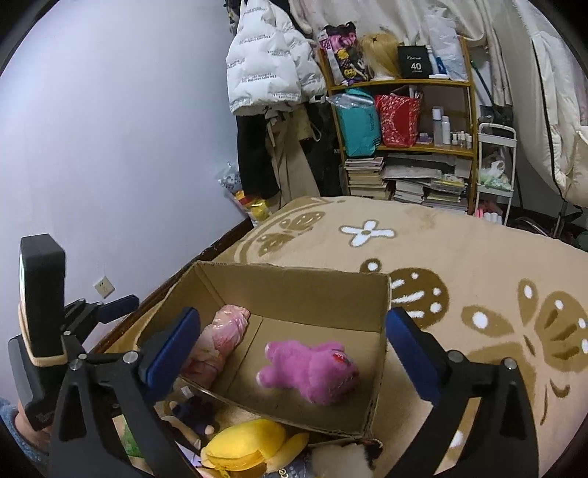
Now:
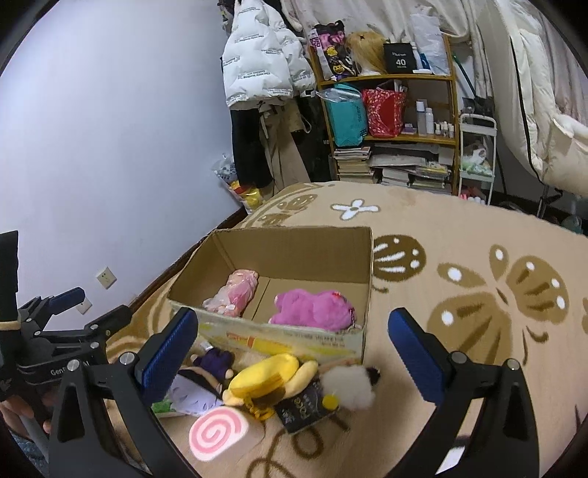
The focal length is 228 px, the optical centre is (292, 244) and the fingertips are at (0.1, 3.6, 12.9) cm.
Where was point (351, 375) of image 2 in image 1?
[346, 456]
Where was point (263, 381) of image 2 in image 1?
[241, 456]
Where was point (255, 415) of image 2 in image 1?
out of view
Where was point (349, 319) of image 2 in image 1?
[352, 385]
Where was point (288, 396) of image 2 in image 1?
[271, 471]
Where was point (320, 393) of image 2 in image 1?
[308, 469]
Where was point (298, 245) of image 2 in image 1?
[295, 287]
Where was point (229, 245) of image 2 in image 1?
[215, 279]
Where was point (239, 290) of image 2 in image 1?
[224, 333]
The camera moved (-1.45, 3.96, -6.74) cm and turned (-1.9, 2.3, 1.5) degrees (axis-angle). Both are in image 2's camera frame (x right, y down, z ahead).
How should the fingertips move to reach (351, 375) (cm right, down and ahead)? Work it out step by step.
Match in image 1: (346, 456)
Lens distortion: too large to triangulate
Depth by eye ~ 19.6 cm
Right of the camera ~ 5.9 cm
Down from the camera ~ 13.2 cm
From the fingertips = (right, down, depth) - fingertips = (5.9, 13.2, 19.6) - (0.1, 3.6, 12.9) = (5.8, 9.6, 6.7) cm
Would the fingertips close on that exact spot? no
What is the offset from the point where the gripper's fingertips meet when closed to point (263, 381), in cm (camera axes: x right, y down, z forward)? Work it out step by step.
Match in image 1: (241, 456)
Lens distortion: too large to triangulate
Depth by eye ~ 19.4 cm
Right of the camera ~ -2.9 cm
Down from the camera ~ 13.6 cm
From the fingertips = (right, down, depth) - fingertips = (-2.9, 13.6, 19.4) - (0.1, 3.6, 12.9) = (-3.0, 10.0, 6.5) cm
Would the fingertips close on that exact spot? no
